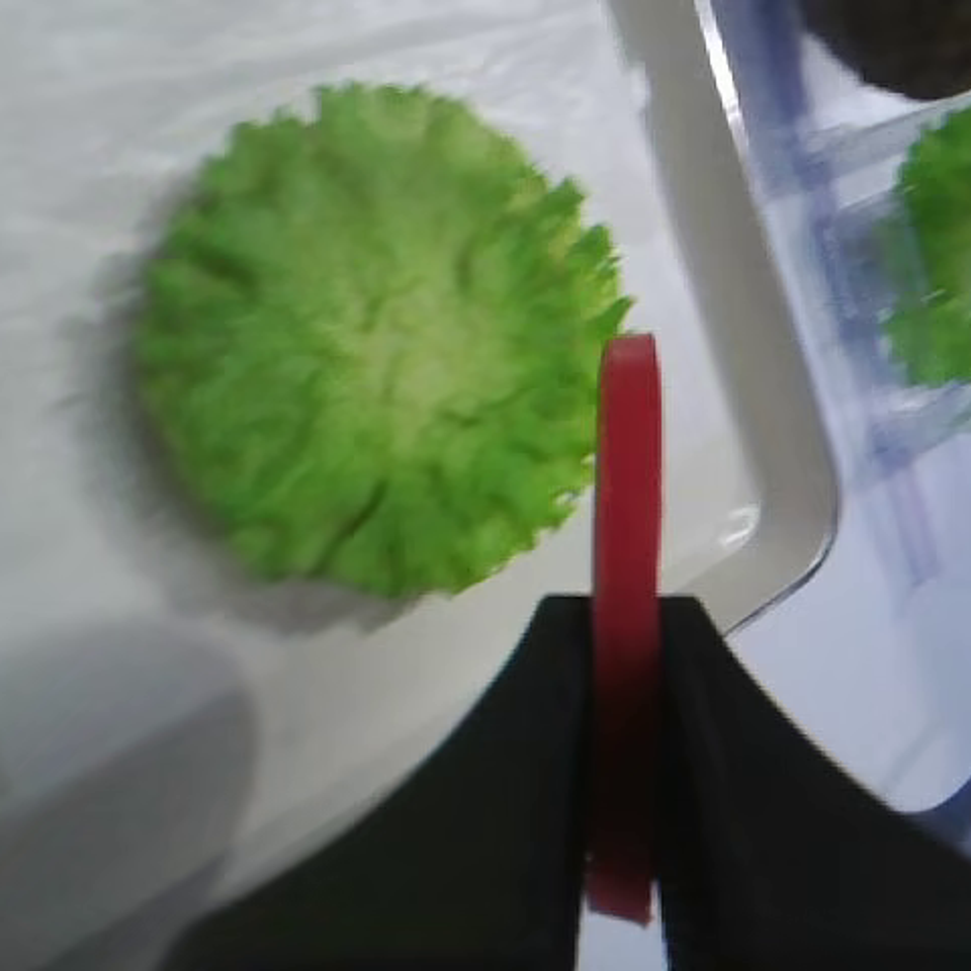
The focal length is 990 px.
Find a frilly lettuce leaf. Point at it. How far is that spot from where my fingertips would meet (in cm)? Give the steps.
Where the fingertips would meet: pixel (623, 668), depth ~ 12.1 cm
Frilly lettuce leaf: pixel (371, 346), depth ~ 22.5 cm
Ahead = object depth - fingertip depth = 22.5 - 12.1 = 10.4 cm
Right of the fingertips ~ -5.6 cm
Down from the fingertips ~ -4.9 cm
Total distance = sqrt(ahead**2 + right**2 + down**2) = sqrt(10.4**2 + (-5.6)**2 + (-4.9)**2) = 12.8 cm
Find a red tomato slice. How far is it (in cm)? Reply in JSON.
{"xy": [628, 488], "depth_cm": 10.2}
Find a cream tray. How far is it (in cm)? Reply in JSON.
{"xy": [777, 446], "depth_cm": 31.0}
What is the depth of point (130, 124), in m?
0.217
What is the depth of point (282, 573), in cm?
20.9
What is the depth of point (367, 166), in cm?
22.5
